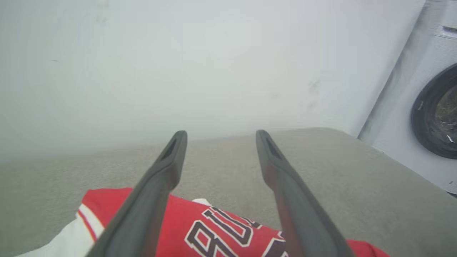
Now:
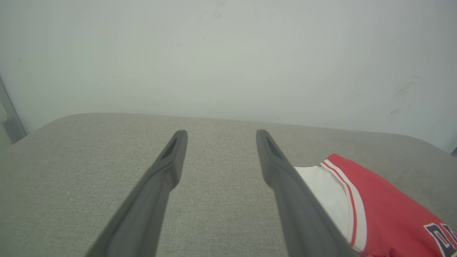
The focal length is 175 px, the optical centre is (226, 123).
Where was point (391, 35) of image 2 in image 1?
[297, 33]
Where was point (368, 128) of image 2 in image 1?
[290, 122]
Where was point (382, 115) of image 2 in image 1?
[300, 108]
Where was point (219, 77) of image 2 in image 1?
[117, 92]
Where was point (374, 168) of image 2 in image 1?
hidden
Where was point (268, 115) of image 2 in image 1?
[190, 127]
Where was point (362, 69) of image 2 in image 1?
[276, 68]
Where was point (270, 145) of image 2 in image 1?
on the gripper
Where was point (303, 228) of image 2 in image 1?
on the gripper
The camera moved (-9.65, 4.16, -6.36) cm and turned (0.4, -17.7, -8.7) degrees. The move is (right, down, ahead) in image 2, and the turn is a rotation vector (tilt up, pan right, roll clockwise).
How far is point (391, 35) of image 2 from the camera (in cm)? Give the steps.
Same point in image 1: (297, 33)
Lens distortion: too large to triangulate
Estimated depth ≈ 54.3 cm
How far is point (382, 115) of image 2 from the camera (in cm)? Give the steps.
Same point in image 1: (300, 108)
Lens distortion: too large to triangulate
Estimated depth ≈ 68.7 cm
